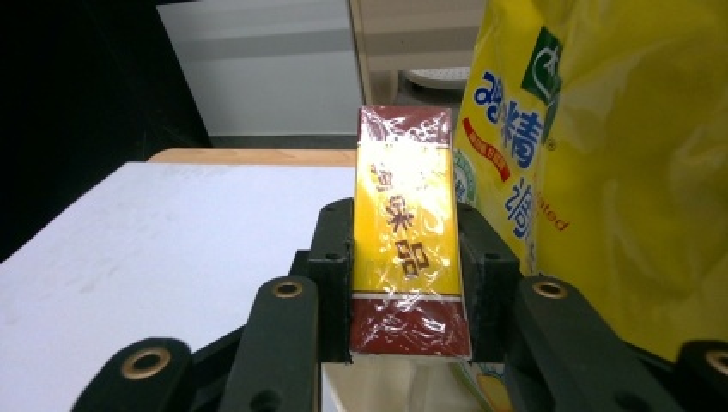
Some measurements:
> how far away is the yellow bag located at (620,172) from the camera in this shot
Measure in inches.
Maybe 3.3 inches.
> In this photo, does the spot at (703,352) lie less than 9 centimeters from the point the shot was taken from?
Yes
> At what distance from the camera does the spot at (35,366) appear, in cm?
26.0 centimeters.
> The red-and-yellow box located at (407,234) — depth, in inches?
Its depth is about 3.6 inches.
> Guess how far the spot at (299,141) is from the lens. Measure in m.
I'd estimate 1.582 meters.
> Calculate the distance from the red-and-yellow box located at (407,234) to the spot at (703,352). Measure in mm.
My estimate is 55 millimeters.
